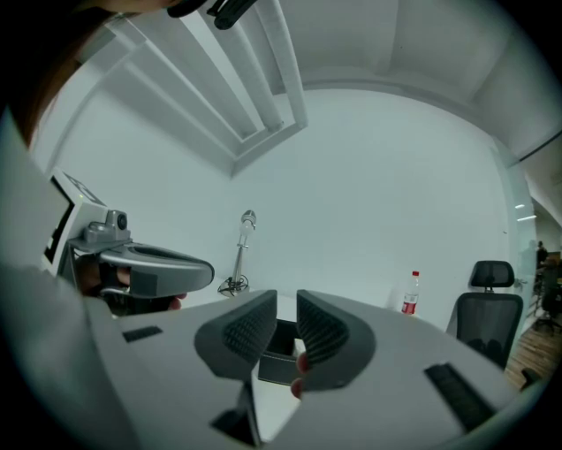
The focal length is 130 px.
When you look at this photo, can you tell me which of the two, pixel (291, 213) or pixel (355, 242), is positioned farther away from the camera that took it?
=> Given pixel (291, 213) and pixel (355, 242), the farther one from the lens is pixel (291, 213).
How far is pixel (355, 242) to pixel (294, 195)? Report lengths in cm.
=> Pixel (294, 195) lies at a distance from pixel (355, 242) of about 41.2 centimetres.
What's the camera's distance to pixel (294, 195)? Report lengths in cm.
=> The camera is separated from pixel (294, 195) by 74.7 centimetres.
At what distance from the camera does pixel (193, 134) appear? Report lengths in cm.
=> The picture puts pixel (193, 134) at a depth of 59.8 centimetres.
